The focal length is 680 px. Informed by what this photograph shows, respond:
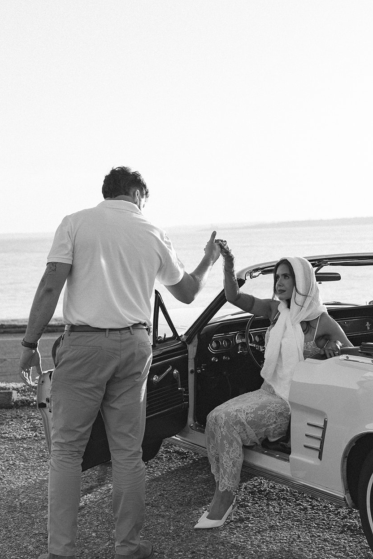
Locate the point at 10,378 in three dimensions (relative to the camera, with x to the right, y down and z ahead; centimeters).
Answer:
(-237, 134, 922)

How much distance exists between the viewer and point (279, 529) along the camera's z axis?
160 inches

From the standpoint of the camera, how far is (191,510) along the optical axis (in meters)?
4.37

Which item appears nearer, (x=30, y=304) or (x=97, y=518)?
(x=97, y=518)

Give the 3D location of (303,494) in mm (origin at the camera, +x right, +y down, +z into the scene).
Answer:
(806, 1476, 4673)

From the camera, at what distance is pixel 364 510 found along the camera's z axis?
3.47m

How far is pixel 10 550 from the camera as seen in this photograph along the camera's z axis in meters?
3.87

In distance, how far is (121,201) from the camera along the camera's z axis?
3684mm

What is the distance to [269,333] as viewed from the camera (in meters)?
4.45

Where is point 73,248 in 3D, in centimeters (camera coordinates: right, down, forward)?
(-58, -16, 352)

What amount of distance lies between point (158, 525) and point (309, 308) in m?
1.63

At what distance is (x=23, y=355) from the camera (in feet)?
12.1

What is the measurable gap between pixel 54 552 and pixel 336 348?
194 cm

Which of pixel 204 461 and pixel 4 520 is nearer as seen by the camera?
pixel 4 520

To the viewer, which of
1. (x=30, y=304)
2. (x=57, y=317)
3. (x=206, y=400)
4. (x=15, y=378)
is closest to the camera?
(x=206, y=400)

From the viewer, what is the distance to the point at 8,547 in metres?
3.92

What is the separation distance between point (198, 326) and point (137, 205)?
1.24m

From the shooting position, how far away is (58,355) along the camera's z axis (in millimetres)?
3582

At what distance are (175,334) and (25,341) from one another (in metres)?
1.34

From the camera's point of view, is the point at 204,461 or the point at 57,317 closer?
the point at 204,461

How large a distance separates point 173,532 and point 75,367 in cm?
128

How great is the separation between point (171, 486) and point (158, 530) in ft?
2.47

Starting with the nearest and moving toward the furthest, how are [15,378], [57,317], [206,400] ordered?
[206,400] → [15,378] → [57,317]
